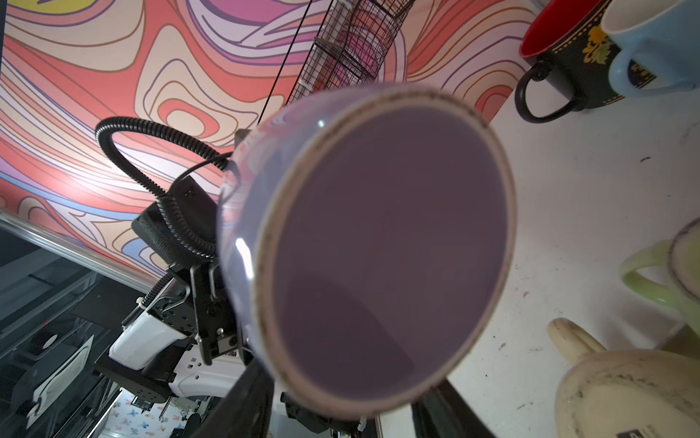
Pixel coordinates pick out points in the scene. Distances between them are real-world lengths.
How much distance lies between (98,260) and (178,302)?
2.058 ft

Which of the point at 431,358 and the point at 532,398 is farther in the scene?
the point at 532,398

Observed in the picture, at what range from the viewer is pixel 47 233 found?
0.633m

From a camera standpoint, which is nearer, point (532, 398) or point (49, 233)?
point (532, 398)

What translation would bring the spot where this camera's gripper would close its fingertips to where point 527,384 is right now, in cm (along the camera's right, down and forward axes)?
(19.7, 10.8, 15.5)

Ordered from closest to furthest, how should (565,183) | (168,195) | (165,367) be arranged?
(168,195) → (565,183) → (165,367)

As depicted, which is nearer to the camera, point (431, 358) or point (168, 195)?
point (431, 358)

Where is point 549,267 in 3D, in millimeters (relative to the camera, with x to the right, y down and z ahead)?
(247, 53, 281)

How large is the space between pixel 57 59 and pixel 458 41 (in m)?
0.839

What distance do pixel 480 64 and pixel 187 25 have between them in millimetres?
619

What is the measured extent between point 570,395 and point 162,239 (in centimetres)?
30.8

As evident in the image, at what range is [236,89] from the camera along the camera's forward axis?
1.753 feet

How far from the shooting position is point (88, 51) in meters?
0.503

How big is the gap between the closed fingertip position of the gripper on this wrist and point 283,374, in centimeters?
5.1

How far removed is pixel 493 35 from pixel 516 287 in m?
0.502

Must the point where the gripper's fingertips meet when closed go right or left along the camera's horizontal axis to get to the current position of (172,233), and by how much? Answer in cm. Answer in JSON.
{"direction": "left", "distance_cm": 13.4}

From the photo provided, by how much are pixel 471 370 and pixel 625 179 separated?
25.9 centimetres

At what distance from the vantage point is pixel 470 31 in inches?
20.20

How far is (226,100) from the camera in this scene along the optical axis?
54.1cm

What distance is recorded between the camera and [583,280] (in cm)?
24.8

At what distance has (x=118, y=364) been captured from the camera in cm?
34.7

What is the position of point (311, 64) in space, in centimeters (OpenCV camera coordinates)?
(-5.0, -29.3, 49.9)

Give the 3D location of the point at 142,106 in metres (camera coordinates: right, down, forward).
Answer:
(-0.429, -0.232, 0.542)

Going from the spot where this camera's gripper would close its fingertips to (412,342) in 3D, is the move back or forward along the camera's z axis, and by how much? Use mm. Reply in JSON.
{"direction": "back", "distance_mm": 32}

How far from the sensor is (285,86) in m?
0.528

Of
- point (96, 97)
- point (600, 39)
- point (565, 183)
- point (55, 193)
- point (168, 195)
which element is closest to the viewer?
point (168, 195)

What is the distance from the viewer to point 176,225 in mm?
196
